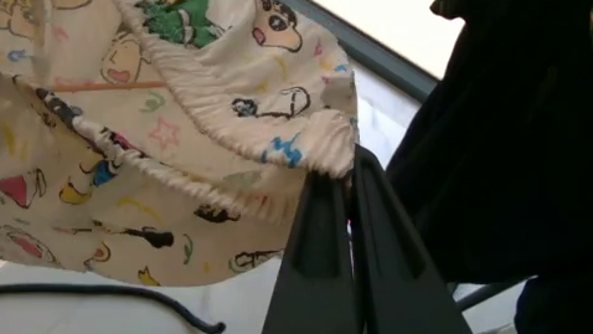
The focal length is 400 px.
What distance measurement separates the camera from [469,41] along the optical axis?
1.509 feet

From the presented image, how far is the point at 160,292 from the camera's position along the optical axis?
0.96 m

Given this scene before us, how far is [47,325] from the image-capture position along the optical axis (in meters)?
0.89

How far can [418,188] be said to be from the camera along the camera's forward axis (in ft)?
1.98

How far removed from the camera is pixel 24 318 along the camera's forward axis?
2.937 ft

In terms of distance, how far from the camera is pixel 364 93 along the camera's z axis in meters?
1.16

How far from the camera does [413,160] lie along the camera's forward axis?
591 mm

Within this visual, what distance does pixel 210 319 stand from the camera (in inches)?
37.23
